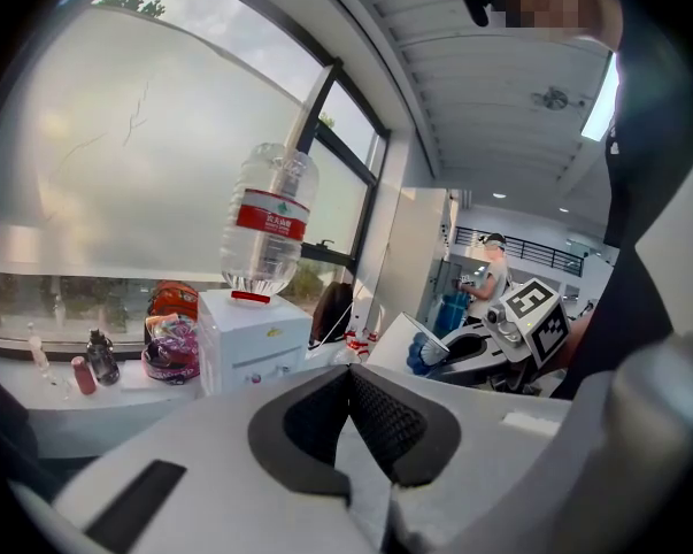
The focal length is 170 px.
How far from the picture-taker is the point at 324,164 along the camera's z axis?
1.137 m

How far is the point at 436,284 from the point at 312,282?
136.9cm

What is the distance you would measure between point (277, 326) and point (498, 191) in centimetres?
318.4

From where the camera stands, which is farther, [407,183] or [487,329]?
[407,183]

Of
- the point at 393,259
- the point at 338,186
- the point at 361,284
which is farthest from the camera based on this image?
the point at 361,284

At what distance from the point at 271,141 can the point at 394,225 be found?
3.858 feet

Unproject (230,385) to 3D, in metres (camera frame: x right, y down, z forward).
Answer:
(-0.310, 0.291, 0.370)

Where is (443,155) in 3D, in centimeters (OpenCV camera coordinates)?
(143.0, -180.5, 205.9)

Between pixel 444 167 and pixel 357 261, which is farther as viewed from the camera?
pixel 444 167

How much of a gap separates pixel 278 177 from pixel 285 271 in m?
0.266

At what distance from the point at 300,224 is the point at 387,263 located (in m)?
1.178

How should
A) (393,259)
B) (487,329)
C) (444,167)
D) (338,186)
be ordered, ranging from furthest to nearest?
(444,167) → (393,259) → (338,186) → (487,329)

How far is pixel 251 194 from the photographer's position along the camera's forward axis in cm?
38.9

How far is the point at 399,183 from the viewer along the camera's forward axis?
1.516m

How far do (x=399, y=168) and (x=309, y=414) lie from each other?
193.1cm

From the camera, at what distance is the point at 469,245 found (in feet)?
18.756

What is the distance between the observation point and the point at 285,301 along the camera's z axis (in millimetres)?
620

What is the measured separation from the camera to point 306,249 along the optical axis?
4.037ft

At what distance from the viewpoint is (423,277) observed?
4.434 feet

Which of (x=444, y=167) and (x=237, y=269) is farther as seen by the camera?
(x=444, y=167)

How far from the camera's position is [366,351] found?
1.082m

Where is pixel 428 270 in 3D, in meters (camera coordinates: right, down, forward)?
(0.665, -0.051, 1.333)

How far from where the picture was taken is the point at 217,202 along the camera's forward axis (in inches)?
28.66
